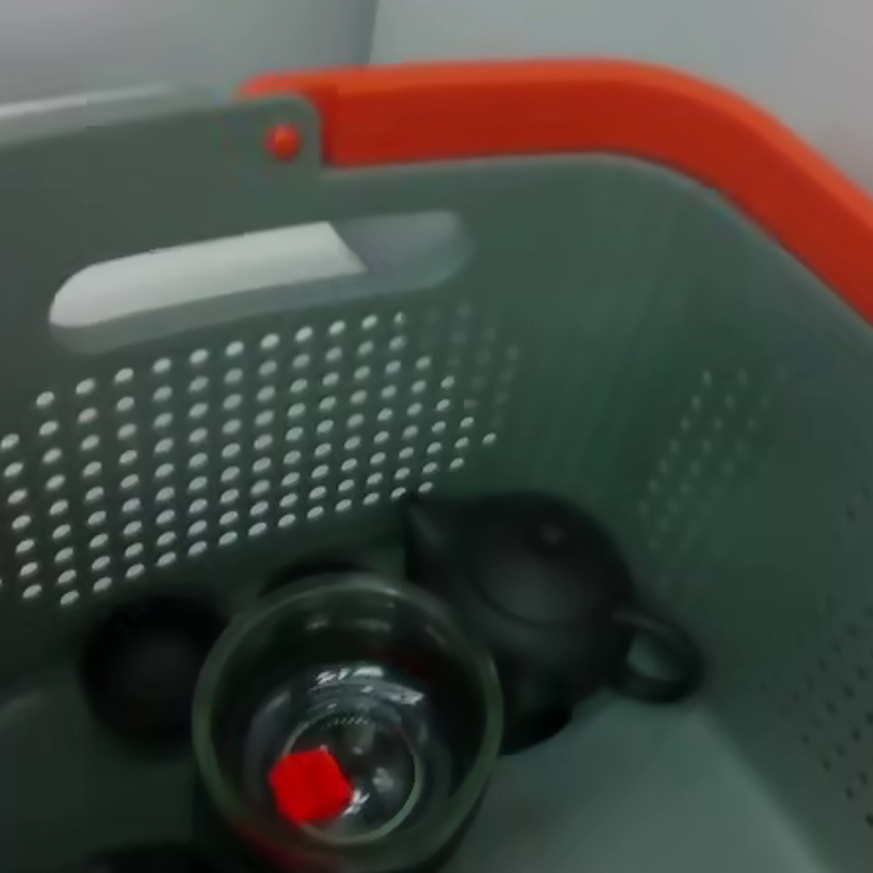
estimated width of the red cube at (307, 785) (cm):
2
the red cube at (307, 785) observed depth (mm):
337
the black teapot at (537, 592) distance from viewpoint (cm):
38
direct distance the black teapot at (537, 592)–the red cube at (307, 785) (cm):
9
